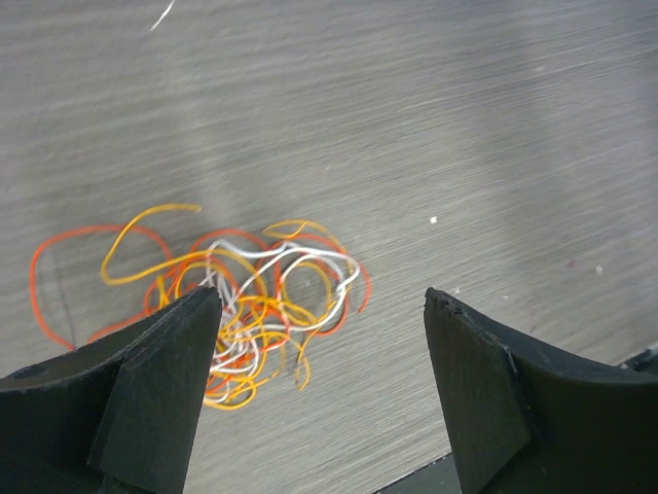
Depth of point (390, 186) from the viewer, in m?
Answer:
Approximately 0.311m
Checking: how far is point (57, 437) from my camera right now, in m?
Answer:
Approximately 0.060m
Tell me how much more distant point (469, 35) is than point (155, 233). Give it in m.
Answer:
Approximately 0.069m
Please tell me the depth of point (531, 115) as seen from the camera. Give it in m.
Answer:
Approximately 0.351m
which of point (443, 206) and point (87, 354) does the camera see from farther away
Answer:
Point (443, 206)
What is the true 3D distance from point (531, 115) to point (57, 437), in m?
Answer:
Approximately 0.391m
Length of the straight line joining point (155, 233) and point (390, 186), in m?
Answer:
Approximately 0.171m
